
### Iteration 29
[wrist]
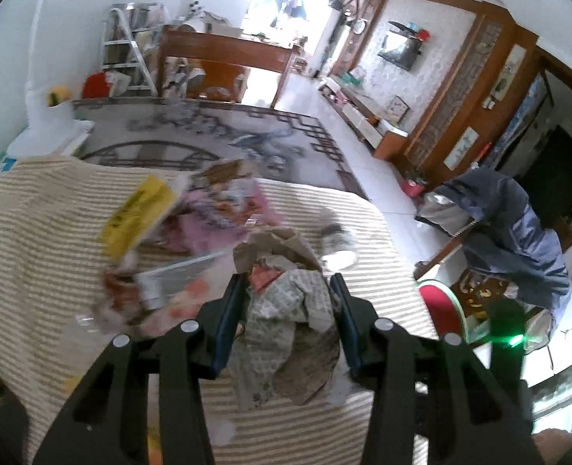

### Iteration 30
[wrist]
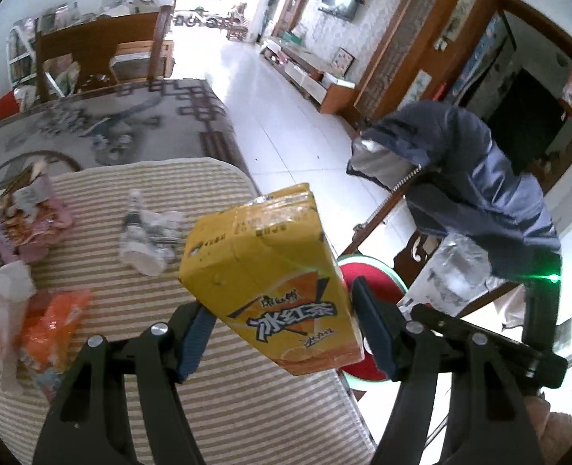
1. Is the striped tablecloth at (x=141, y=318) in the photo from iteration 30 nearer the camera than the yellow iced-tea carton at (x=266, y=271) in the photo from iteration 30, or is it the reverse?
yellow iced-tea carton
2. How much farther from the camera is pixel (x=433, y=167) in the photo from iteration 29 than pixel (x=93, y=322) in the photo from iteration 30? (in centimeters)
191
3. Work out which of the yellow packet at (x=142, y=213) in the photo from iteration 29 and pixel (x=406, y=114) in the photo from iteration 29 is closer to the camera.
yellow packet at (x=142, y=213) in the photo from iteration 29
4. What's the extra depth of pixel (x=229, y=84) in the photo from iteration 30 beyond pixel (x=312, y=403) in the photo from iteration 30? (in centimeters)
193
